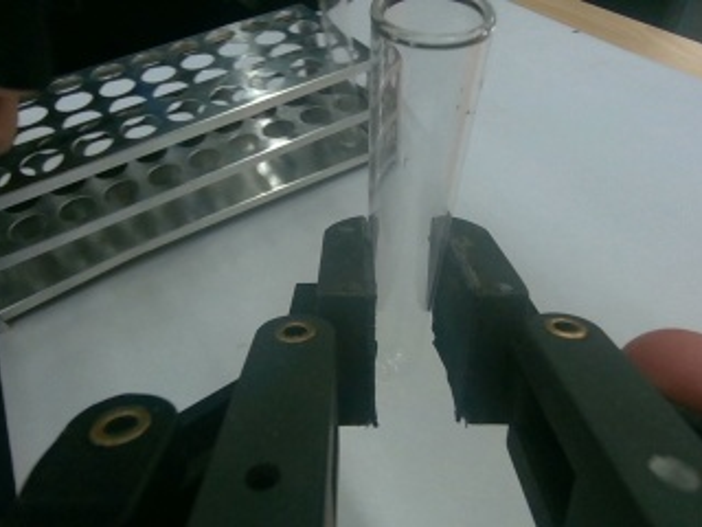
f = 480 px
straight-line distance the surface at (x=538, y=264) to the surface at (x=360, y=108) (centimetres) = 14
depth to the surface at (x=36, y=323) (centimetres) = 25
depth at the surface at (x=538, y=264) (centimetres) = 25
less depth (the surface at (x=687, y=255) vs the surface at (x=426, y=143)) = surface at (x=426, y=143)
